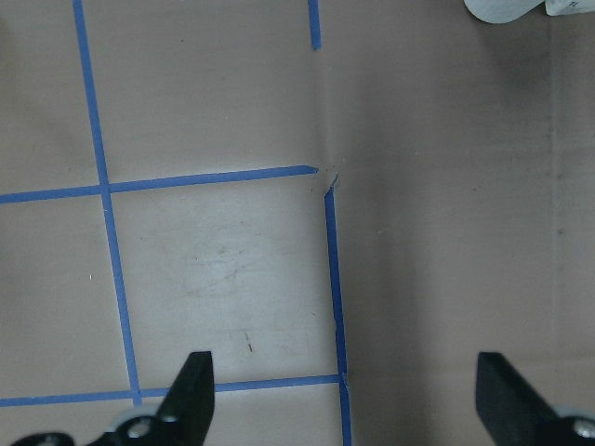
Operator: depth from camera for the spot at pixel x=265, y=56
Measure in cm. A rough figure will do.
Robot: Close to 44cm.
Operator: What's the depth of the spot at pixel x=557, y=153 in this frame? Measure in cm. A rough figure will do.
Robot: 45cm, roughly.
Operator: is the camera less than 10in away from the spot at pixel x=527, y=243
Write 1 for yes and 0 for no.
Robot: 0
